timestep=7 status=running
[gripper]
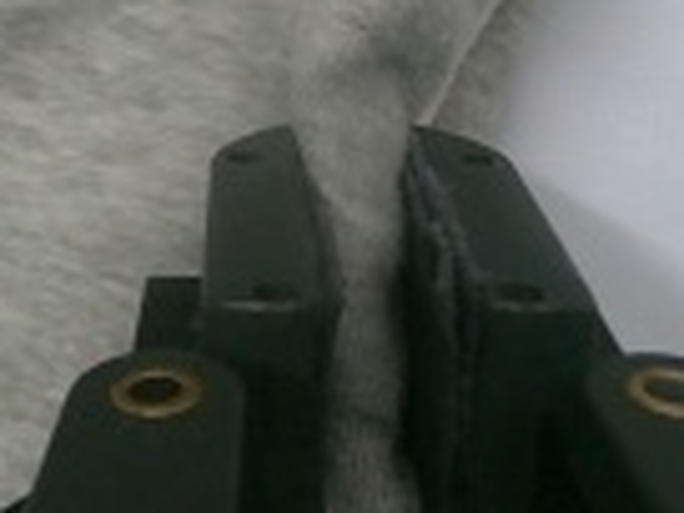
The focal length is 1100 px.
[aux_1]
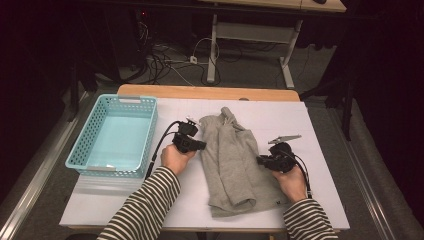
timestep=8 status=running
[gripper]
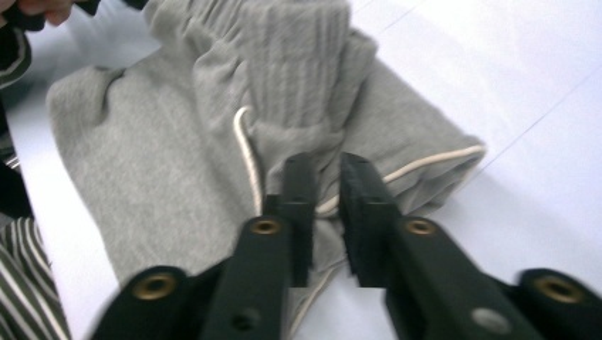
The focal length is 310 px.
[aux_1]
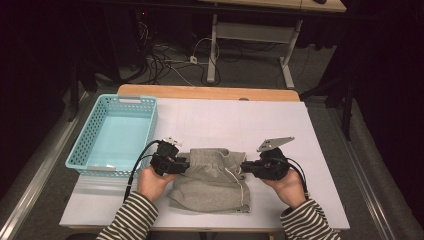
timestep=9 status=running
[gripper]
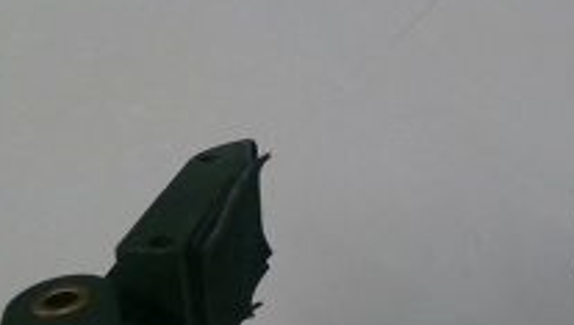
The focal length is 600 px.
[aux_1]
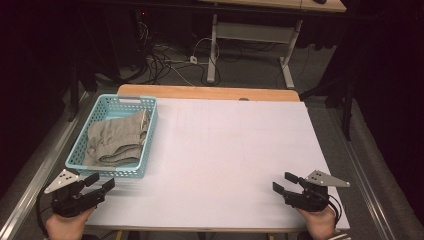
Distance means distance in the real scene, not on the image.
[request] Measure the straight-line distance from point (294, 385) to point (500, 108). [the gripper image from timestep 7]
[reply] 4.3 cm
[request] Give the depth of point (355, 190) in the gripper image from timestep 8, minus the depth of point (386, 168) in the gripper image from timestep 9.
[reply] -9.8 cm
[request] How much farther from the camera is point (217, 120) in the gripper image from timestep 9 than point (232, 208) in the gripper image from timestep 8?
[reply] 4.7 cm
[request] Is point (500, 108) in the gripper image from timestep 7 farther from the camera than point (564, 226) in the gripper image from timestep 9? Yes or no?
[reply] No
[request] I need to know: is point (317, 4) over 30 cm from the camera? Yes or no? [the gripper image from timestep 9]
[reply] No
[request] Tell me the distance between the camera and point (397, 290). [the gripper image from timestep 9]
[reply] 15.4 cm
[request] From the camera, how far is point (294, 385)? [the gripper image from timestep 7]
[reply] 8.1 cm
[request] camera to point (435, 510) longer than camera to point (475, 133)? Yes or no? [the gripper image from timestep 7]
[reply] No
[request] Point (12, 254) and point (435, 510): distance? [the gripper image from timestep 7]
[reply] 5.3 cm
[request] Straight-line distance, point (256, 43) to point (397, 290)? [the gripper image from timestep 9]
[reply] 12.8 cm
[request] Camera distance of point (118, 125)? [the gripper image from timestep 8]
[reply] 21.2 cm
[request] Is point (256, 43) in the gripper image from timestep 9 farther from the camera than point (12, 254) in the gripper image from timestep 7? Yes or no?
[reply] Yes
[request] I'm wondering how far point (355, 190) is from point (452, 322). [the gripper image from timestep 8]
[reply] 4.2 cm
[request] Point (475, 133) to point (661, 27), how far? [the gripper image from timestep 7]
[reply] 2.3 cm
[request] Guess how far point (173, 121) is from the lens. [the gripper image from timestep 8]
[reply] 20.8 cm
